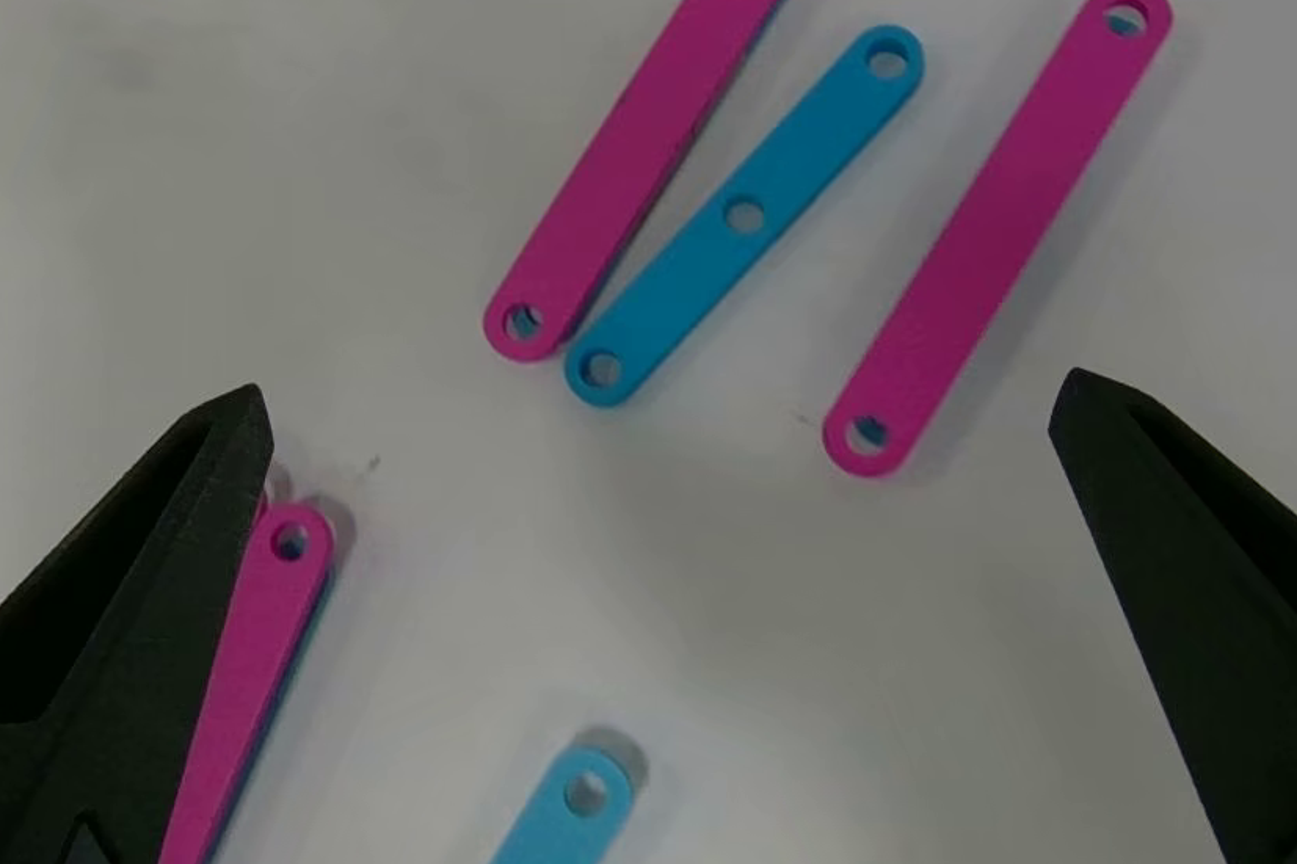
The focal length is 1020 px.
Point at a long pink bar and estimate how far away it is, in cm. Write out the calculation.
Pixel: (1095, 69)
Edge pixels: (960, 204), (1033, 250)
Span in the image = √((1033 − 960)² + (250 − 204)²) = 86 px
Actual span ≈ 1.9 cm
Depth = focal length × actual span / span in the image = 1020 × 1.9 / 86 = 22.5 cm
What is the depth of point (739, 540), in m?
0.238
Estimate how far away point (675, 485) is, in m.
0.242
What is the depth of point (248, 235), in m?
0.269
